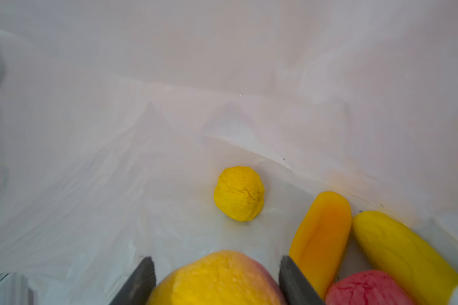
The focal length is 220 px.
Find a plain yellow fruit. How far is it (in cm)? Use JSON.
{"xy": [218, 304], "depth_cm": 7.1}
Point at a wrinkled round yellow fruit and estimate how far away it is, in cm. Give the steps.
Position in the image: (238, 196)
Edge pixels: (216, 185), (263, 200)
Apparent span = sqrt((263 - 216)**2 + (200 - 185)**2) = 49 px
True span ~ 7.0 cm
Distance = focal length * true span / apparent span = 220 * 7.0 / 49 = 31.4 cm
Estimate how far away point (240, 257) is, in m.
0.088
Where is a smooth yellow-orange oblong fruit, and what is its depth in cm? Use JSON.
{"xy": [317, 248], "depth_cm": 23.8}
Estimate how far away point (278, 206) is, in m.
0.327
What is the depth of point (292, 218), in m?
0.307
